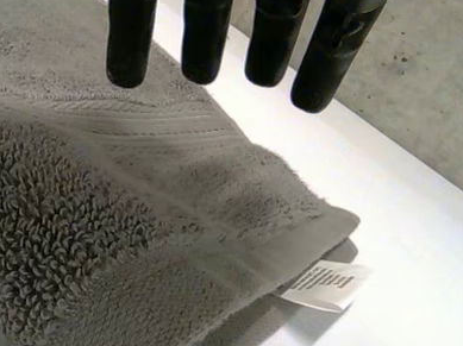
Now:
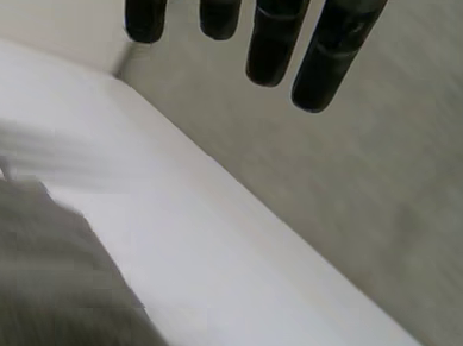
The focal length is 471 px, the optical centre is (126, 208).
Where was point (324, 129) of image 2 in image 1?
out of view
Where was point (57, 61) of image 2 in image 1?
out of view
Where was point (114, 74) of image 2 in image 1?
out of view
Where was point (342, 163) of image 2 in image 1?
out of view
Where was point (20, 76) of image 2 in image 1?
out of view
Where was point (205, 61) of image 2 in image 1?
out of view
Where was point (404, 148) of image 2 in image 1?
out of view
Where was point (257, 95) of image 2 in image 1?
out of view
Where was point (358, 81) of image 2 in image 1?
out of view
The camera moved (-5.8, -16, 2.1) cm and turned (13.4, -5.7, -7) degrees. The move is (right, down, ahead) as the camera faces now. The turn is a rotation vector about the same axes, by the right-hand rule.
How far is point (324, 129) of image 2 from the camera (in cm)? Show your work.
Match in image 1: out of view, so can't triangulate
Depth by eye: about 67.0 cm
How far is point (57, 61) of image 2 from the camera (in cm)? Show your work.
Match in image 1: out of view, so can't triangulate
Depth by eye: about 81.3 cm
